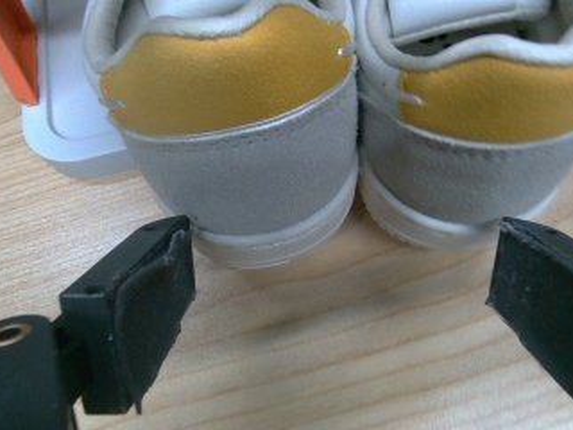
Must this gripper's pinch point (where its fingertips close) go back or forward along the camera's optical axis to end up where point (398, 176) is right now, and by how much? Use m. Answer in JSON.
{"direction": "back", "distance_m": 0.024}

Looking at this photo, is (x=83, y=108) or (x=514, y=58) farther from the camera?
(x=83, y=108)

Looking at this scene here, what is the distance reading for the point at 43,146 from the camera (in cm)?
14.6

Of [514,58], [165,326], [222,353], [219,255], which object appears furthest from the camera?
[222,353]

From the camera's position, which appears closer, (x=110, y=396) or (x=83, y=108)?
(x=110, y=396)

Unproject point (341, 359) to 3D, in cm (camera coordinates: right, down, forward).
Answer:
(1.7, 4.6, 12.2)

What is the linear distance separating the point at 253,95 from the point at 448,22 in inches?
1.77

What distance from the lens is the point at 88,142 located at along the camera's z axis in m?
0.146

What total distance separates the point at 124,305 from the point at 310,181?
46 mm

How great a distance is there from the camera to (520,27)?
3.15 inches

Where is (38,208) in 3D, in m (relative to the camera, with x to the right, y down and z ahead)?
(-0.092, -0.002, 0.148)

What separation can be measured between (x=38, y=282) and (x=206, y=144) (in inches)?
3.77

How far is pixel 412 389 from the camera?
4.62 inches

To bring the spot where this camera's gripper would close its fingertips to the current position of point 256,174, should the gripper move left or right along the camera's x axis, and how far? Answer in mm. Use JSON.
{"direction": "left", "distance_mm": 22}

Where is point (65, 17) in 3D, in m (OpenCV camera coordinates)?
(-0.096, -0.086, 0.172)

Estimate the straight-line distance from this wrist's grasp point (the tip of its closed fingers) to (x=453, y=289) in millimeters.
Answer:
47

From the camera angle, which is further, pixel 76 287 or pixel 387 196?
pixel 387 196

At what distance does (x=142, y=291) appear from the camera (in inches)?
2.82

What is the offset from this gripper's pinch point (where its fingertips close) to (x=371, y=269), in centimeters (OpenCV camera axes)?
(1.4, 1.1, 1.9)

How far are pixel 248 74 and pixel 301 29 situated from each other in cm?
1.1

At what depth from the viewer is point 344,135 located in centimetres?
8.3

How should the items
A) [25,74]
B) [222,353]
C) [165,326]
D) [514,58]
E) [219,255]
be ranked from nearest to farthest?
1. [514,58]
2. [165,326]
3. [219,255]
4. [222,353]
5. [25,74]

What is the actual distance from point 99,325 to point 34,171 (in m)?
0.118

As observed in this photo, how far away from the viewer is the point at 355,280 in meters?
0.131

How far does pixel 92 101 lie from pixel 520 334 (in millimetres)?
162

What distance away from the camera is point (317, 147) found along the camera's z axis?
0.084m

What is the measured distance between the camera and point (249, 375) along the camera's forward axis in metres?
0.122
